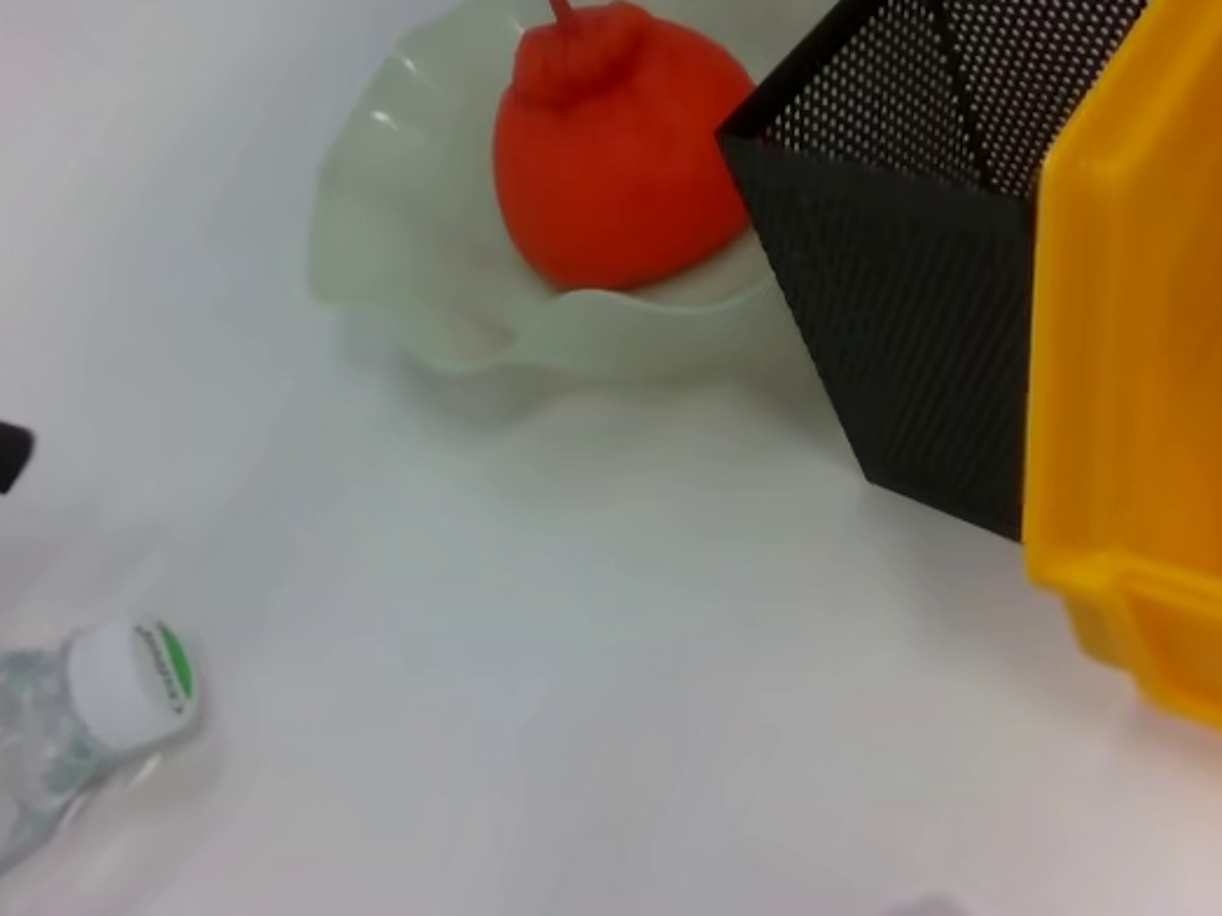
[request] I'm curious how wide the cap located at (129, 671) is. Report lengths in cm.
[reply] My estimate is 2.9 centimeters.
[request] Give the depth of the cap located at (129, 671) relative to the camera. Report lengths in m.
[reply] Roughly 0.341 meters from the viewpoint.
